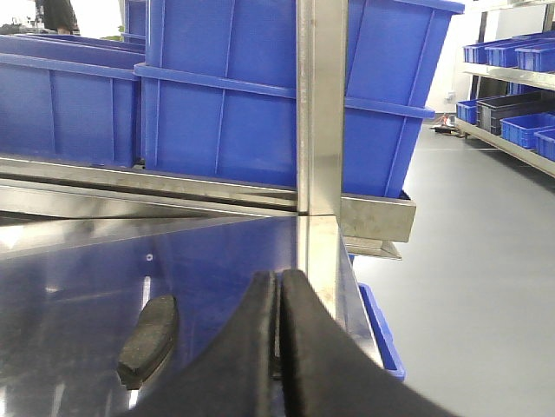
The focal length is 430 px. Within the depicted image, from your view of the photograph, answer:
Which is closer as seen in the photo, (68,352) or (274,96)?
(68,352)

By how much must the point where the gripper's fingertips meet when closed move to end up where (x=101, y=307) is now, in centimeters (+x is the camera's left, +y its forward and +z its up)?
(16.2, 27.8, -7.2)

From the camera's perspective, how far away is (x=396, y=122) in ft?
2.313

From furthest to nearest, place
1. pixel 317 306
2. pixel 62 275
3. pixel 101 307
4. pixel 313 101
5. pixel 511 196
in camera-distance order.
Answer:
pixel 511 196 > pixel 313 101 > pixel 62 275 > pixel 101 307 > pixel 317 306

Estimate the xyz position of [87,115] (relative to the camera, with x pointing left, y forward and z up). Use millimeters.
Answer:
(313, 712, 133)

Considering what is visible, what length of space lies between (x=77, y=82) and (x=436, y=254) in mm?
2138

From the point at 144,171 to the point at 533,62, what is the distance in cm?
357.2

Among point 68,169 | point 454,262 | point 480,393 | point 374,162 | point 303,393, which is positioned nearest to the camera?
point 303,393

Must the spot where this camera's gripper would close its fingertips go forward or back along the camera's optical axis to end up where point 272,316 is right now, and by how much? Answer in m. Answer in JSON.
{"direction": "back", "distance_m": 0.020}

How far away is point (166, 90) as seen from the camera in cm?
66.6

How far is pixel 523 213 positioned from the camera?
2886 millimetres

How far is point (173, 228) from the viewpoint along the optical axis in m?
0.588

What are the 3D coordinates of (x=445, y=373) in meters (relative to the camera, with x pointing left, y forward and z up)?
(-0.610, 1.576, -0.644)

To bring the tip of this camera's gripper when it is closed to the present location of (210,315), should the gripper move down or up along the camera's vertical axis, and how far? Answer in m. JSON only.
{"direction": "down", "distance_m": 0.079}

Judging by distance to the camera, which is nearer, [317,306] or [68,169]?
[317,306]

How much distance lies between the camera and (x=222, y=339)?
8.4 cm

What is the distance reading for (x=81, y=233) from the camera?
0.568 metres

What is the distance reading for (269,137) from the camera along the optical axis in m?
0.697

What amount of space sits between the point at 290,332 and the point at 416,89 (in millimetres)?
672

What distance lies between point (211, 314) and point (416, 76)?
1.645 feet

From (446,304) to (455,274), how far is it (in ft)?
0.936

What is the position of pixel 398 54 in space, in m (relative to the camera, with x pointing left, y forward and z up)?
(-0.187, 0.669, 0.219)

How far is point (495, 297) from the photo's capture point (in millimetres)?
2024

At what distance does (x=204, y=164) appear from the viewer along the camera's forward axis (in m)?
0.712

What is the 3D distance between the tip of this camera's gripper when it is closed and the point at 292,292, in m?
0.019

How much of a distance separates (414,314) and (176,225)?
156.8cm

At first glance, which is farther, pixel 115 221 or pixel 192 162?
pixel 192 162
